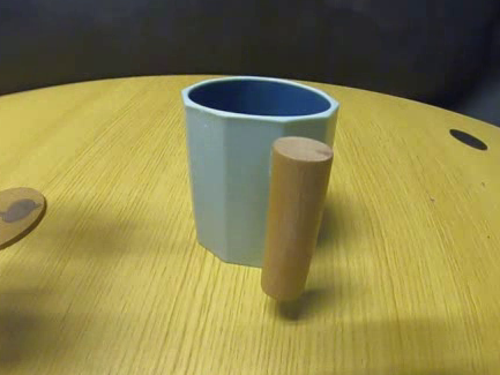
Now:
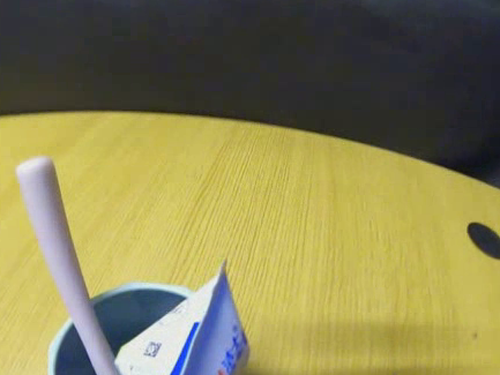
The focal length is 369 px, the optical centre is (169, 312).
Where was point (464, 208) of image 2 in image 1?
[436, 121]
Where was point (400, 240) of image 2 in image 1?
[391, 132]
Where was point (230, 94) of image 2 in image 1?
[230, 56]
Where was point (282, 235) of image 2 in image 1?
hidden
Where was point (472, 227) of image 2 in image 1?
[446, 131]
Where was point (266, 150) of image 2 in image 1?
hidden
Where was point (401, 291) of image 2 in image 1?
[404, 155]
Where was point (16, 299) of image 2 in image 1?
[81, 173]
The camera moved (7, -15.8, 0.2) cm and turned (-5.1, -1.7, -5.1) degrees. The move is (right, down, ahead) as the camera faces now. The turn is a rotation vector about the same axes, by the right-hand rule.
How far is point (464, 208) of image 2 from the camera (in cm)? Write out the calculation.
Same point in image 1: (436, 121)
Lens distortion: too large to triangulate
Depth ≈ 30.0 cm
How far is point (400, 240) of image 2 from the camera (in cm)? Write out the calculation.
Same point in image 1: (391, 132)
Lens distortion: too large to triangulate
Depth ≈ 28.1 cm
